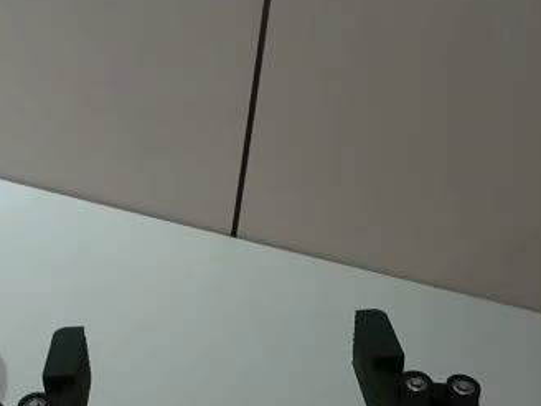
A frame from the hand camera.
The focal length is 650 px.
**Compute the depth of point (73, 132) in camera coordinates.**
About 486 mm.

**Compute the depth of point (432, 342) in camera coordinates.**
About 456 mm.

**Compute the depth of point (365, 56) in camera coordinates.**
About 407 mm.

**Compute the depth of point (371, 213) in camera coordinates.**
About 470 mm.

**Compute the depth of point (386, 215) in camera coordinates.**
About 468 mm.

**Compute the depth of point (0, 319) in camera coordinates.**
About 406 mm.

